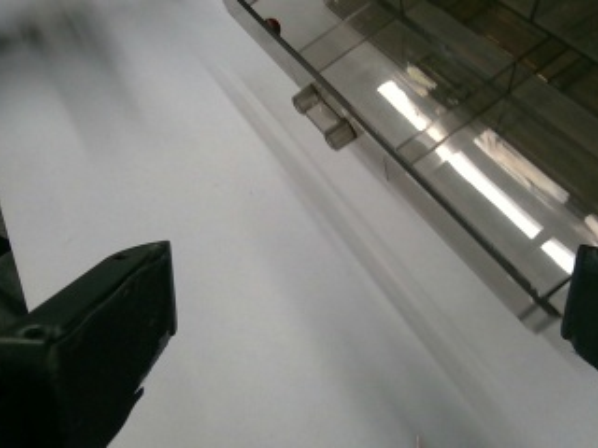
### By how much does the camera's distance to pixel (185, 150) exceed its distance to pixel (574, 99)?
4.9cm

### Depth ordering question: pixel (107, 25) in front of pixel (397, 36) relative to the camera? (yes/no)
no

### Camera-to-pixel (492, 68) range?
22.0cm

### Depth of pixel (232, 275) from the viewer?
20.5cm

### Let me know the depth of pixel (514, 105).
20.6cm

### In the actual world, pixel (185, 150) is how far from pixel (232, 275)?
8.9cm

